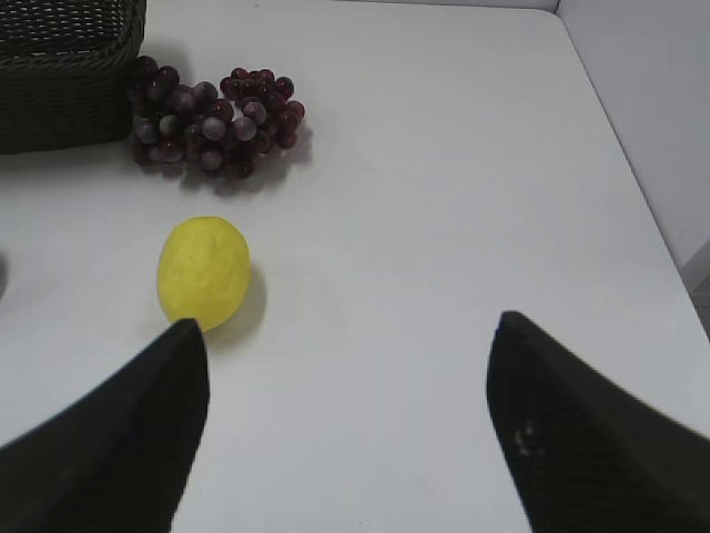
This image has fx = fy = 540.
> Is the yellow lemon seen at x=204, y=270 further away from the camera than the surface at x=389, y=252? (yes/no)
no
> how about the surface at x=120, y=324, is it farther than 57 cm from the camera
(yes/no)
no
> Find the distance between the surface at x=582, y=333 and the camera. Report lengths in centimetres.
Estimated at 38.4 cm.
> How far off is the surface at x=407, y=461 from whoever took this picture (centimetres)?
It's about 32.4 cm away.
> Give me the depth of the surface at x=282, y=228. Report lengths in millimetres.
427 mm.
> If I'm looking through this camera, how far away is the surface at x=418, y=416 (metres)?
The depth is 0.341 m.
